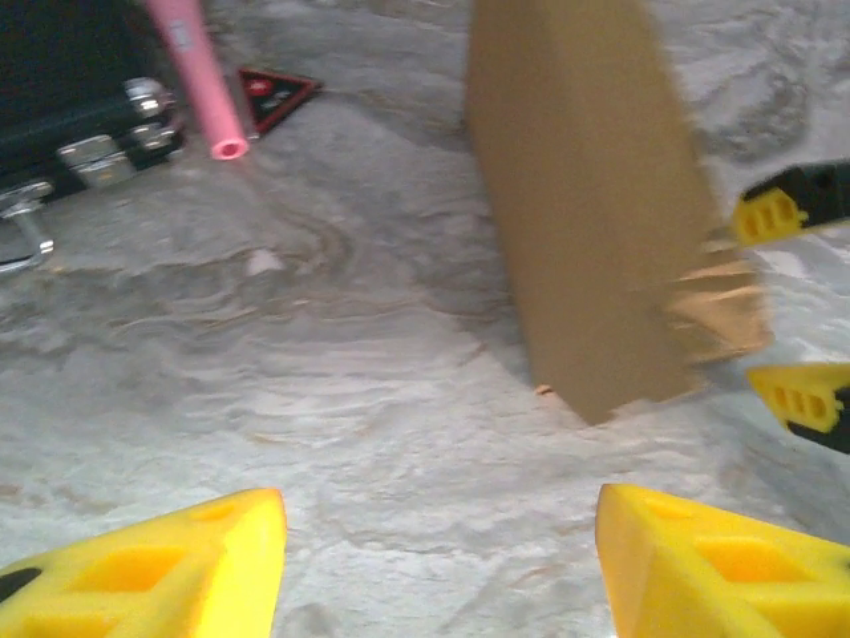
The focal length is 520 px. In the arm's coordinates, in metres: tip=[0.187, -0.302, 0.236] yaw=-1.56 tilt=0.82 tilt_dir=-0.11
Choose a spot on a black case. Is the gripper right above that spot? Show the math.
Black case: at (89, 118)
Going straight down, the gripper lands at: (392, 518)
Offset right in the image ≈ -0.181 m
Offset up in the image ≈ 0.211 m
Image right, in the arm's axes = (cos(yaw), sin(yaw)) = (cos(-1.56), sin(-1.56)) = (0.011, -1.000)
Image up, in the arm's axes = (-sin(yaw), cos(yaw)) = (1.000, 0.011)
Move = offset right · image right + offset up · image up = -0.181 · (0.011, -1.000) + 0.211 · (1.000, 0.011) = (0.209, 0.183) m
Goal = tip + move = (0.187, -0.302) + (0.209, 0.183) = (0.396, -0.119) m
Distance to move = √(0.209² + 0.183²) = 0.278 m
Lined up (within 0.02 m)? 0.278 ≥ 0.02, so no
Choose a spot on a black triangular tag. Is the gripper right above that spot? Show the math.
Black triangular tag: at (272, 93)
Going straight down, the gripper lands at: (392, 518)
Offset right in the image ≈ -0.094 m
Offset up in the image ≈ 0.284 m
Image right, in the arm's axes = (cos(yaw), sin(yaw)) = (cos(-1.56), sin(-1.56)) = (0.011, -1.000)
Image up, in the arm's axes = (-sin(yaw), cos(yaw)) = (1.000, 0.011)
Move = offset right · image right + offset up · image up = -0.094 · (0.011, -1.000) + 0.284 · (1.000, 0.011) = (0.283, 0.097) m
Goal = tip + move = (0.187, -0.302) + (0.283, 0.097) = (0.470, -0.205) m
Distance to move = √(0.283² + 0.097²) = 0.299 m
Lined up (within 0.02 m)? 0.299 ≥ 0.02, so no
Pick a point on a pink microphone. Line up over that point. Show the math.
Pink microphone: at (195, 45)
Going straight down, the gripper lands at: (392, 518)
Offset right in the image ≈ -0.144 m
Offset up in the image ≈ 0.301 m
Image right, in the arm's axes = (cos(yaw), sin(yaw)) = (cos(-1.56), sin(-1.56)) = (0.011, -1.000)
Image up, in the arm's axes = (-sin(yaw), cos(yaw)) = (1.000, 0.011)
Move = offset right · image right + offset up · image up = -0.144 · (0.011, -1.000) + 0.301 · (1.000, 0.011) = (0.299, 0.147) m
Goal = tip + move = (0.187, -0.302) + (0.299, 0.147) = (0.486, -0.155) m
Distance to move = √(0.299² + 0.147²) = 0.333 m
Lined up before the move (within 0.02 m)? 0.333 ≥ 0.02, so no
